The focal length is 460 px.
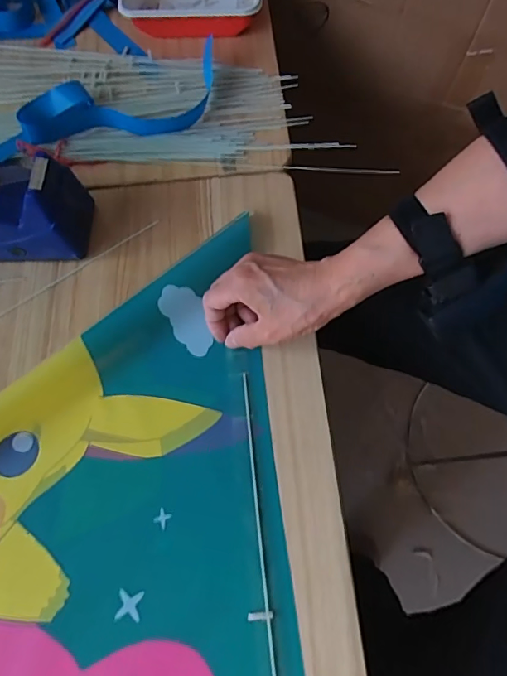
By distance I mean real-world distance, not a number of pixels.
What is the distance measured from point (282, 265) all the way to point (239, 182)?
155 millimetres

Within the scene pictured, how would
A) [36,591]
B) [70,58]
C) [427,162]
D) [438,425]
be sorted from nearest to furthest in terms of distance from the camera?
[36,591], [70,58], [427,162], [438,425]

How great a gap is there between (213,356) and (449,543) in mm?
652

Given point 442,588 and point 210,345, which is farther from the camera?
point 442,588

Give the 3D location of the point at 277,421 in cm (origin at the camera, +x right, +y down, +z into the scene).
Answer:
(2.0, 6.5, 39.8)

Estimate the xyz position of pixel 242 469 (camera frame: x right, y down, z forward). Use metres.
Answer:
(-0.009, 0.102, 0.395)

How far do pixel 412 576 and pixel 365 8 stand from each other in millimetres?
858

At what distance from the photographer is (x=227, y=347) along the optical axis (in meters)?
0.41

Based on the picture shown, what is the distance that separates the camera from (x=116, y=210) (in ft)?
1.54

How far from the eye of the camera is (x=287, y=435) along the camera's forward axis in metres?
0.39

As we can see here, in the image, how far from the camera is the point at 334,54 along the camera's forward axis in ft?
1.97

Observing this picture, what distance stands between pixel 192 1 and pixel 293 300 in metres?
0.47

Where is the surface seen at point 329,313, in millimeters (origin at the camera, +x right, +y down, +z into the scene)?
(56, -21, 345)

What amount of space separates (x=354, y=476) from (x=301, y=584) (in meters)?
0.53

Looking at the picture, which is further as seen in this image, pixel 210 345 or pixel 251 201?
pixel 251 201

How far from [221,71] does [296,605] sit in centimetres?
52.3

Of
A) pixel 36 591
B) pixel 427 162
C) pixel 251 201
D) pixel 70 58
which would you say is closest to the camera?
pixel 36 591

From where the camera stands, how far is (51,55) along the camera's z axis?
518 mm

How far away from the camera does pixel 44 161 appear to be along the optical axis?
372 mm

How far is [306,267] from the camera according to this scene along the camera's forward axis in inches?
13.90

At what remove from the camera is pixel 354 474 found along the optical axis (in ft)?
2.87

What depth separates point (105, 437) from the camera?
0.40 meters

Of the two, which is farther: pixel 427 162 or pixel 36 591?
pixel 427 162
